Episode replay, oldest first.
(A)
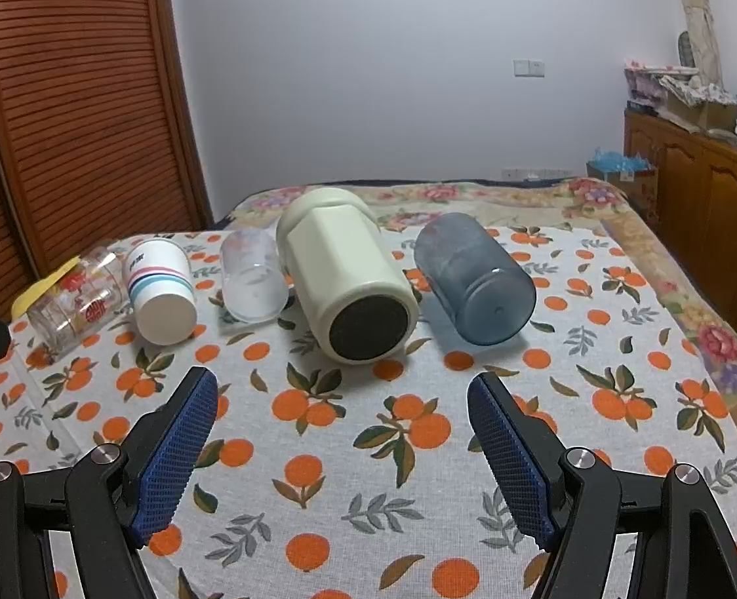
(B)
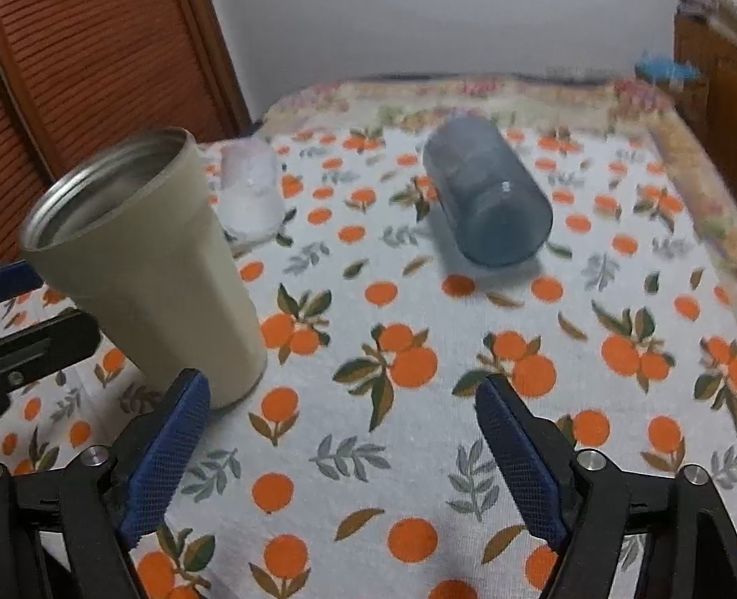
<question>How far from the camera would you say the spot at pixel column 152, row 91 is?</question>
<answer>37.0 inches</answer>
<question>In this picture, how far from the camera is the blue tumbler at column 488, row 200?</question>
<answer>8.5 inches</answer>
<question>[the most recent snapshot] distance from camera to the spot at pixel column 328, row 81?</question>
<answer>82.7 inches</answer>
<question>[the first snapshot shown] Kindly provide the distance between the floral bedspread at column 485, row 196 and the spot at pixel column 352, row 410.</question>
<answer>47.5 inches</answer>
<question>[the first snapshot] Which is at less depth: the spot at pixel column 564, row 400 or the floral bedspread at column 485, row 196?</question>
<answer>the spot at pixel column 564, row 400</answer>
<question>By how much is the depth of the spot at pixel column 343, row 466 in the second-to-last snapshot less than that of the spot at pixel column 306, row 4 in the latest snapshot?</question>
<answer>60.5 inches</answer>
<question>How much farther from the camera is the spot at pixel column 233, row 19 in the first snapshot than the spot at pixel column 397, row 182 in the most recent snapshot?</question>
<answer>57.2 inches</answer>
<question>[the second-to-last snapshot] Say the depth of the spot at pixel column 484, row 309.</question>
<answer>10.3 inches</answer>
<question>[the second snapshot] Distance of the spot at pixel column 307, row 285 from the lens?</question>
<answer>10.7 inches</answer>
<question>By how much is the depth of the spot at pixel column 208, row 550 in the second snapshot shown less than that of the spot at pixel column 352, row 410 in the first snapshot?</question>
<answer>3.5 inches</answer>
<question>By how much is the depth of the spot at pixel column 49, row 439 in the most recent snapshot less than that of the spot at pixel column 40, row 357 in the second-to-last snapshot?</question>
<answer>3.6 inches</answer>
